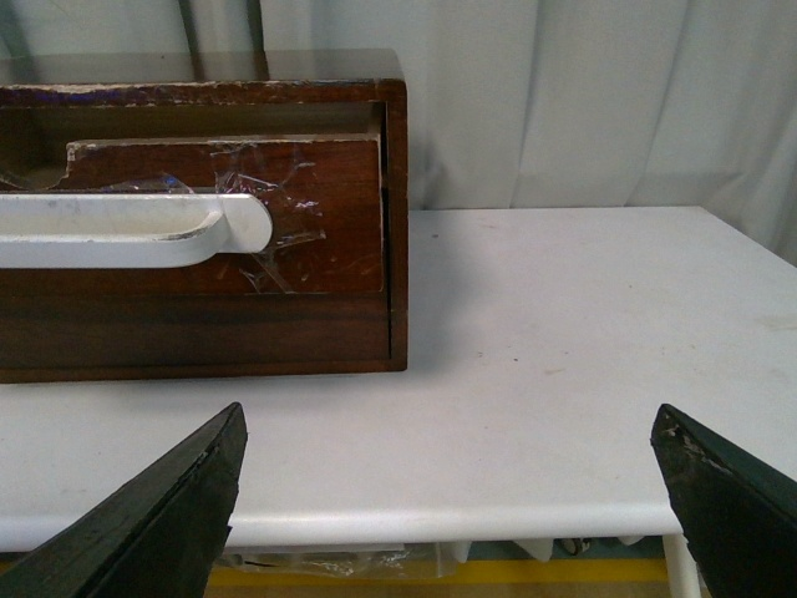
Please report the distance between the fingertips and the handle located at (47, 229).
0.225m away.
